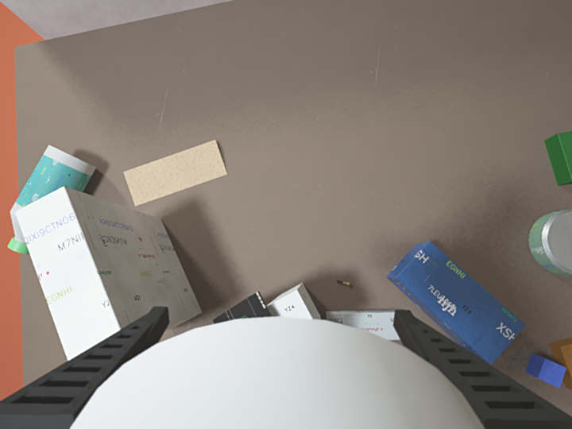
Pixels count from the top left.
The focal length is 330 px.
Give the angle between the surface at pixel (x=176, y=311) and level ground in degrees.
90°
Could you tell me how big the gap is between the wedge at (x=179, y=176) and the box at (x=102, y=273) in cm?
3 cm
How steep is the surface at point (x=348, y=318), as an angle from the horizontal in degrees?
1°
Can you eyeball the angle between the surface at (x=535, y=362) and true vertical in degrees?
0°
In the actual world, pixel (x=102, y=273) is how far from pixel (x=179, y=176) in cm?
24 cm
